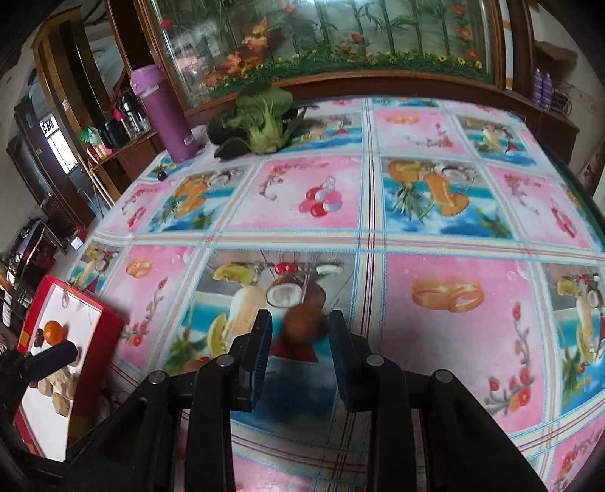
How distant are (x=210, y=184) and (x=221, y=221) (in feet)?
0.311

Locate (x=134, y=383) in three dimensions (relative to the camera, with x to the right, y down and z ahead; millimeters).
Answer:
(-132, 102, 130)

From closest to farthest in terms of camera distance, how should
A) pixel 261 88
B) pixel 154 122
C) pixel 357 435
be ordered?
pixel 357 435, pixel 261 88, pixel 154 122

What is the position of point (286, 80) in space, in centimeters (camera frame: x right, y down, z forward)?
(-6.3, -84.7, 89.4)

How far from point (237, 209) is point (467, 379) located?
244 mm

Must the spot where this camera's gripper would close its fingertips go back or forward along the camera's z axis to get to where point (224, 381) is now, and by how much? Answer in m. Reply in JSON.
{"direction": "back", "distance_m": 0.062}

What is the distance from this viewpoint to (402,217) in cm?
17.7

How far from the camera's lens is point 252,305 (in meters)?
0.157

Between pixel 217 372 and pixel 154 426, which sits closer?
pixel 154 426

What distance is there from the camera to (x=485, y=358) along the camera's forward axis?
96 millimetres

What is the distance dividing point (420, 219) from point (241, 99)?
0.257m

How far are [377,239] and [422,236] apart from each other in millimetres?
36

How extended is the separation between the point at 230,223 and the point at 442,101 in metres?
0.426

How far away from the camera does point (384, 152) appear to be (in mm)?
249

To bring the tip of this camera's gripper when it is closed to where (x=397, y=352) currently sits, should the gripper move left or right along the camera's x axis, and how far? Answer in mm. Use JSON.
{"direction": "right", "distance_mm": 55}

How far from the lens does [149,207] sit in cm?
30.2

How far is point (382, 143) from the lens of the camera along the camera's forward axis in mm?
264

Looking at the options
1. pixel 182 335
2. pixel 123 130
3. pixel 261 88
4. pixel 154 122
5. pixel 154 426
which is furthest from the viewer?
pixel 123 130

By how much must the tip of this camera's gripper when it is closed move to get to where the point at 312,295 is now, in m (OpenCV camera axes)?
(0.007, -0.011, 0.023)

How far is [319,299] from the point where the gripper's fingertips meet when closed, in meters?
0.024

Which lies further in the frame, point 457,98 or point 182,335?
point 457,98

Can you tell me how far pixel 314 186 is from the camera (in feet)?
0.751

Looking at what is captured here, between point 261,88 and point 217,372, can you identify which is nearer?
point 217,372

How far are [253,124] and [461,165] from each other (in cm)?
26.3

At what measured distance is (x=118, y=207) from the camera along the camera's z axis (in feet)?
1.077

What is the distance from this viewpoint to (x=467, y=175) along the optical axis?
19.8cm

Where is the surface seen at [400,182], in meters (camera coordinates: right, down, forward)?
(0.099, -0.072, 0.206)
